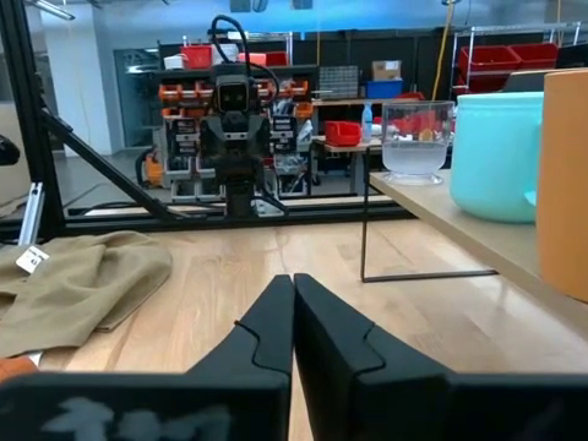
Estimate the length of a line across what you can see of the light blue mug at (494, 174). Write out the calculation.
Real size ≈ 8.9 cm
Edges: (491, 219), (500, 93)
Size in the image = sqrt((500 - 491)^2 + (219 - 93)^2) = 126 px
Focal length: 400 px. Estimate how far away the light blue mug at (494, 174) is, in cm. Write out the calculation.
Depth = focal length * real size / size in the image = 400 * 8.9 / 126 = 28.3 cm
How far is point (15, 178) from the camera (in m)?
3.892
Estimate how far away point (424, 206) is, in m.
0.345
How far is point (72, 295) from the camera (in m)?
0.480
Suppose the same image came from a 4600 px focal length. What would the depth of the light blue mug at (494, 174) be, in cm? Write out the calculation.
Depth = focal length * real size / size in the image = 4600 * 8.9 / 126 = 324.9 cm
